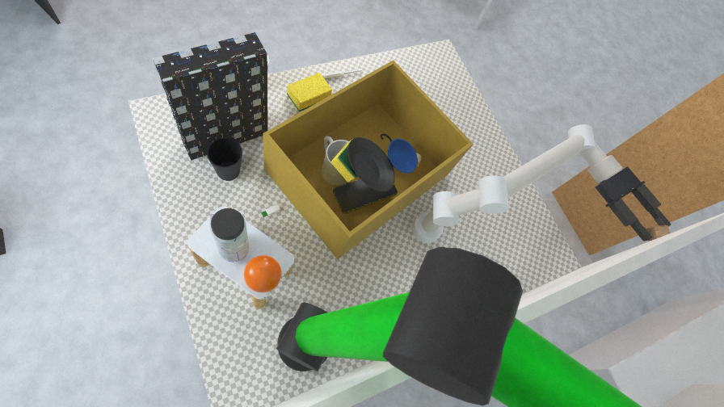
From the lens, the jar near x=230, y=234 is about 72.6 centimetres away.
From the lens, the box near x=216, y=91 is about 87.8 centimetres away.
The distance separating the point at x=372, y=61 and the cup near x=225, y=157 is roughly 54.4 centimetres.
